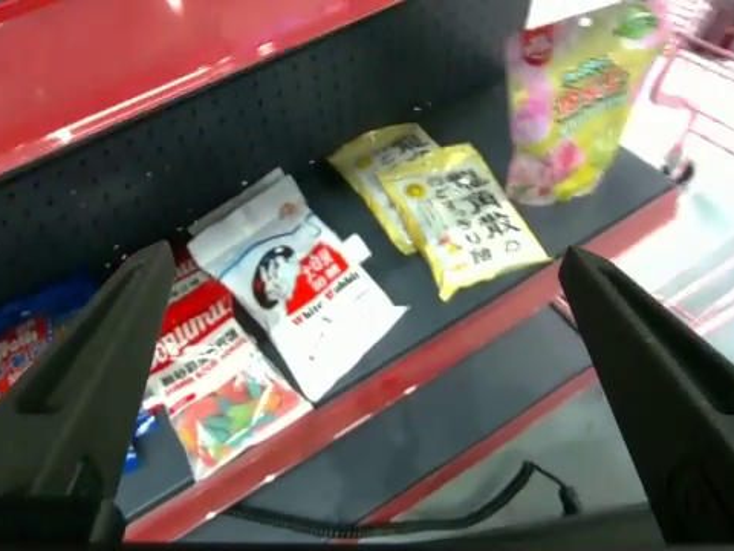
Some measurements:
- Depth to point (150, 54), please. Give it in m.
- About 0.158 meters.
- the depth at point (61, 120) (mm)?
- About 152 millimeters.
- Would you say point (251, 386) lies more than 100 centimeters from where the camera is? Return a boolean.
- False
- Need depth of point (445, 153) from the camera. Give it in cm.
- About 65.6 centimeters.
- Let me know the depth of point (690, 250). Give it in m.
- About 1.133 meters.
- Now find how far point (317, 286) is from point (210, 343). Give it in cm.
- About 12.4 centimeters.
